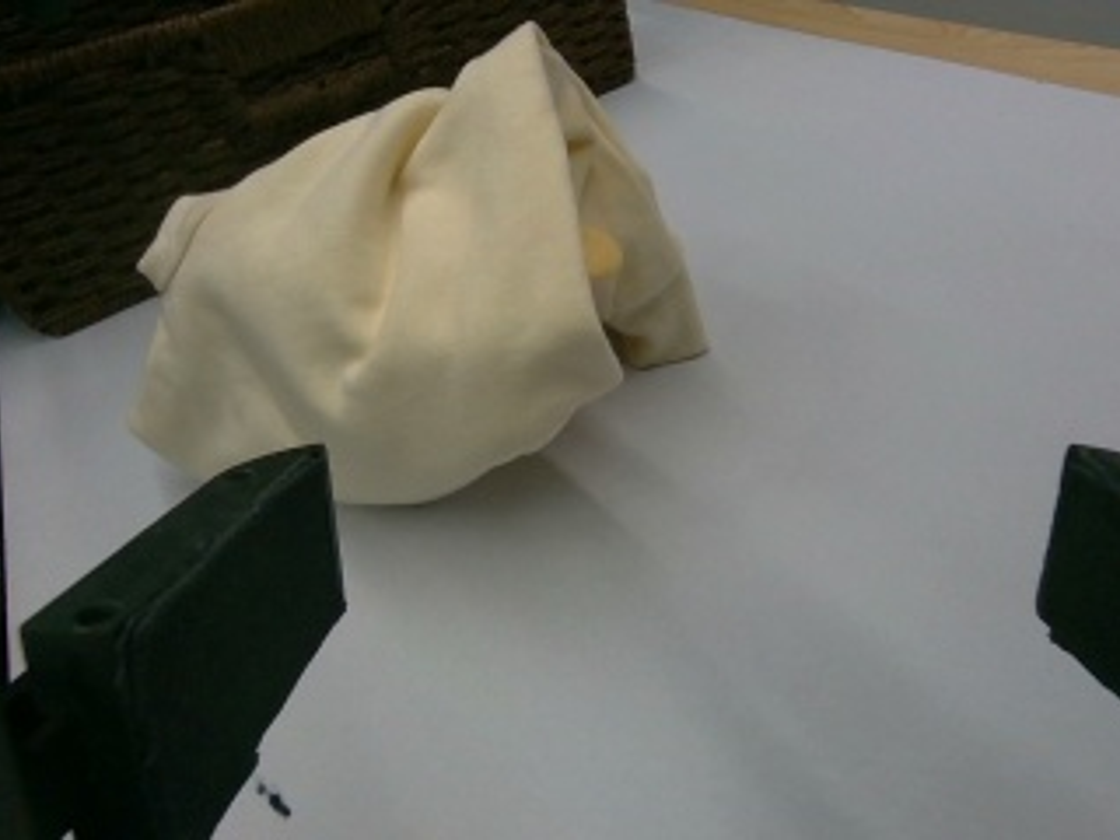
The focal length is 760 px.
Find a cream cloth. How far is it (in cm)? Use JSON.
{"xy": [421, 288], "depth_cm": 18.7}
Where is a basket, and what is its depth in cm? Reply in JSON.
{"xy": [54, 124], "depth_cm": 33.6}
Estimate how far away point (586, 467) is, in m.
0.253
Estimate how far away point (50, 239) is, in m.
0.356
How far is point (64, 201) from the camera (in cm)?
35.1
